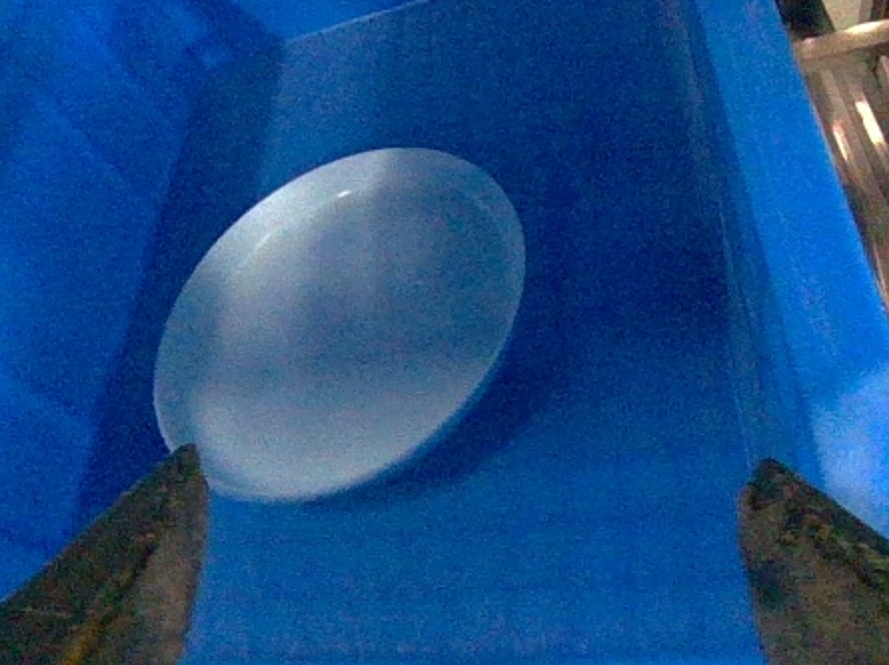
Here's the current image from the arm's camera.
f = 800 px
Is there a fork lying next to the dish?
No, there is no fork next to the dish.
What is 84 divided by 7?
84 divided by 7 is 12.
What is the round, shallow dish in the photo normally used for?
It is normally used for holding or serving food.
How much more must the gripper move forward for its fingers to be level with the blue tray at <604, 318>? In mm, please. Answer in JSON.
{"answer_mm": 209}
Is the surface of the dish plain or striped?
Plain
